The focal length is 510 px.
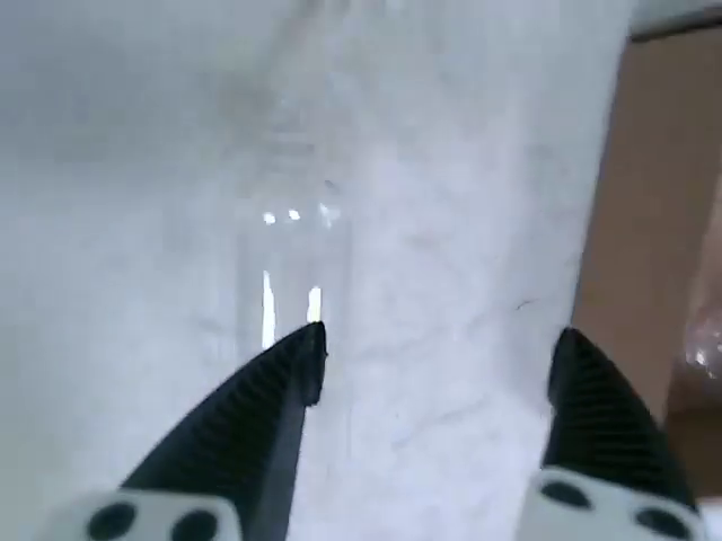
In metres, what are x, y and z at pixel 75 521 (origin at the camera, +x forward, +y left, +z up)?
(0.071, 0.041, -0.035)

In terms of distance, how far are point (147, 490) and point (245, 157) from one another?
11.7cm

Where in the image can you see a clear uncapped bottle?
[293,268]

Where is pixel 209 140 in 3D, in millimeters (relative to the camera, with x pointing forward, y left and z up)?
(166, 53, 43)

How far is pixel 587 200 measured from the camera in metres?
0.205

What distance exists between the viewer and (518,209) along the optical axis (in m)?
0.199

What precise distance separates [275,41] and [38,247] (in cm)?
10.0

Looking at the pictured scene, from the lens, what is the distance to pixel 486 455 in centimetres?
22.5

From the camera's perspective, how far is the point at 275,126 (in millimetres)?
170

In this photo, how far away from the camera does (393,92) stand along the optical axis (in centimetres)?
17.5

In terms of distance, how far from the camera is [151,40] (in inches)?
6.14

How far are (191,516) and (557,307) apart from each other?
0.582 ft

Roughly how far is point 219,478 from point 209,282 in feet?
0.340

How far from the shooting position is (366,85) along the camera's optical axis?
0.173 metres

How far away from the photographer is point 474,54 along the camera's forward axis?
178mm
